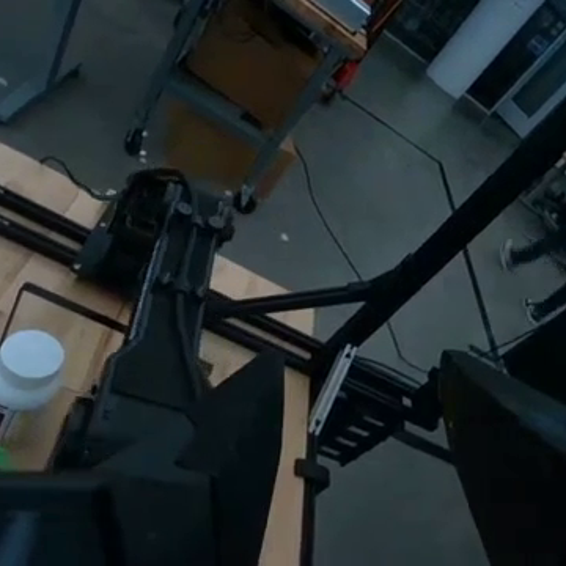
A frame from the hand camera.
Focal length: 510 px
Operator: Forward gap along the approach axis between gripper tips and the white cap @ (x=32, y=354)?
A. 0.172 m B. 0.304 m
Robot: B.
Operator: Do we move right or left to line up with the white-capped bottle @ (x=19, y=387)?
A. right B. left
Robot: B.
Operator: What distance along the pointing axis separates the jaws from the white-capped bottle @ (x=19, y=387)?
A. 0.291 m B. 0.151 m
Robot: A.
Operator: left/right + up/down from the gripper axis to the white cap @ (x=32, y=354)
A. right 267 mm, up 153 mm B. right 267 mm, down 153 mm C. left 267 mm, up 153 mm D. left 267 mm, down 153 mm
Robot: D.
